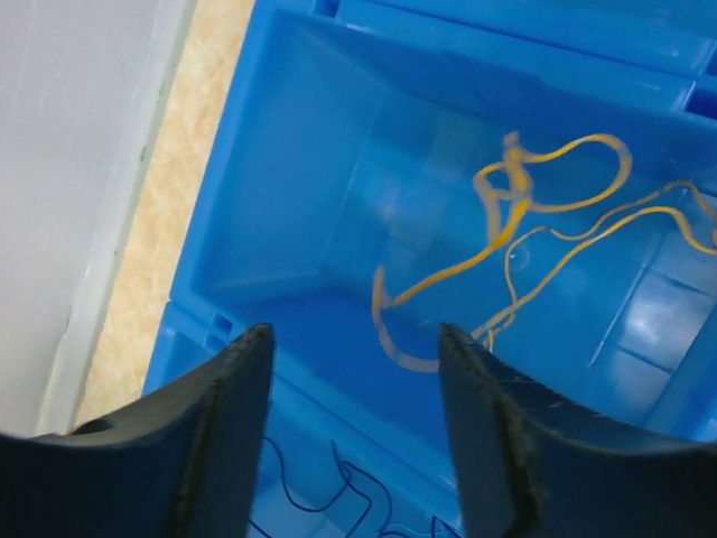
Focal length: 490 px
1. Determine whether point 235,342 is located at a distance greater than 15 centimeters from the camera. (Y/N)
N.
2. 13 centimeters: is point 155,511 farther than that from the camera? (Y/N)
N.
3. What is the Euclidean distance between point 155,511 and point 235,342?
~6.1 centimeters.
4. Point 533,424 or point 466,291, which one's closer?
Point 533,424.
